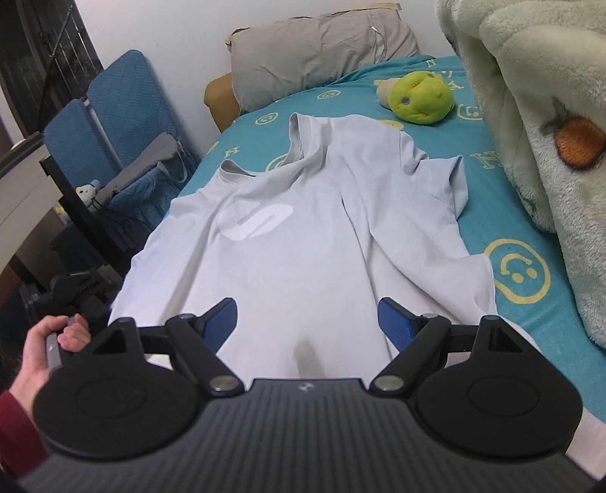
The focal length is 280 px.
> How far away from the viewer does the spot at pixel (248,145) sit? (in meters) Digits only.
0.648
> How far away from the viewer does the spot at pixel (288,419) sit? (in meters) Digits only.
0.045
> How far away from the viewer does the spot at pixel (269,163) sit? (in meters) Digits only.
0.520
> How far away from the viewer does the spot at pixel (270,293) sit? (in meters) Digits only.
0.256
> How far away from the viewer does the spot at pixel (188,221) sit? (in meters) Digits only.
0.417
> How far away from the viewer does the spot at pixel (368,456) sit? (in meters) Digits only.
0.036
